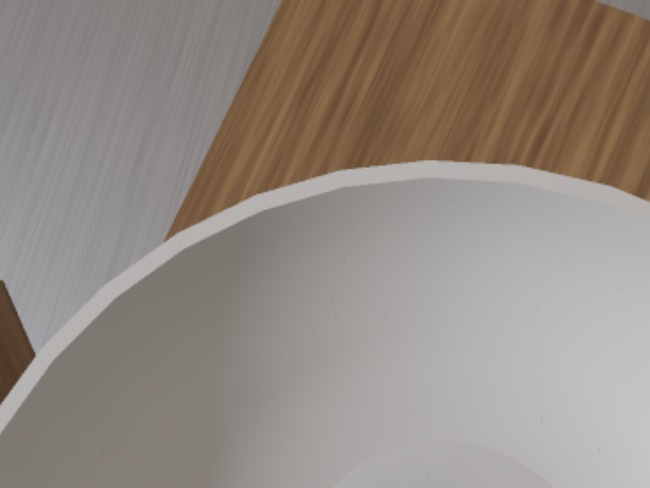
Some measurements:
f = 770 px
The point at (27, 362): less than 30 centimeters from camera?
Yes.

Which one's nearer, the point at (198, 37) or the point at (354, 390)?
The point at (354, 390).

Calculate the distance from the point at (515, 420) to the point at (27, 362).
11.7 centimeters.

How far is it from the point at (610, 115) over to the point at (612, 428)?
7.4 centimeters.

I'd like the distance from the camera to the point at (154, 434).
16.5 centimeters.

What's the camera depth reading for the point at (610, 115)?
18.2 centimeters.

